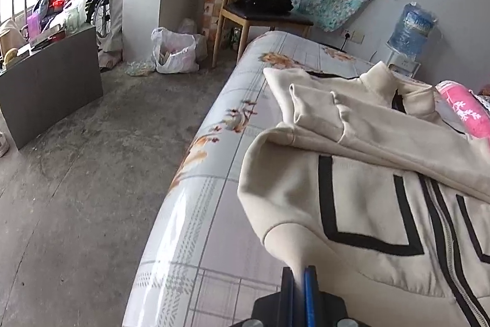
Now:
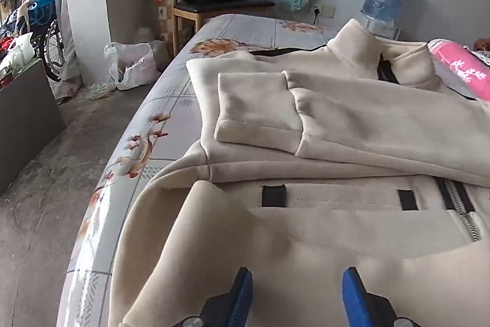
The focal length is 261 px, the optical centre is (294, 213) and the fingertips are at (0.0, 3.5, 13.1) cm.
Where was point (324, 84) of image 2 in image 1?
[356, 104]
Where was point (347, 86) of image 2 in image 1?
[370, 109]
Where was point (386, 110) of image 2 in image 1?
[393, 129]
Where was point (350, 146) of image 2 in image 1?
[369, 144]
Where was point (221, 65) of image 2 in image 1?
[289, 77]
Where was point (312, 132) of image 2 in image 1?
[349, 131]
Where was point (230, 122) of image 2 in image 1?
[307, 115]
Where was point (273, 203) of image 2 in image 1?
[324, 164]
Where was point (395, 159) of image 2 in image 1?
[396, 156]
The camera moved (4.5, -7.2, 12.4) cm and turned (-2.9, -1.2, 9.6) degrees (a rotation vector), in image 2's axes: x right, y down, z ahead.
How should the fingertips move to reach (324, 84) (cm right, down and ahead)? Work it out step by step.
Same point in image 1: (356, 104)
Lens distortion: too large to triangulate
Estimated depth ≈ 25.2 cm
Right of the camera ≈ 3.2 cm
Down from the camera ≈ -13.7 cm
From the fingertips = (right, down, depth) − fingertips = (3.2, -13.7, 25.2) − (0.0, 3.5, 13.1) = (3.2, -17.2, 12.1) cm
If I closed now, would that point be between the fingertips? no
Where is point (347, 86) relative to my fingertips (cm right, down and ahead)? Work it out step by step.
Same point in image 1: (370, 109)
Lens distortion: too large to triangulate
Estimated depth ≈ 26.5 cm
Right of the camera ≈ 6.0 cm
Down from the camera ≈ -14.3 cm
From the fingertips = (right, down, depth) − fingertips = (6.0, -14.3, 26.5) − (0.0, 3.5, 13.1) = (6.0, -17.8, 13.4) cm
If I closed now, would that point be between the fingertips? no
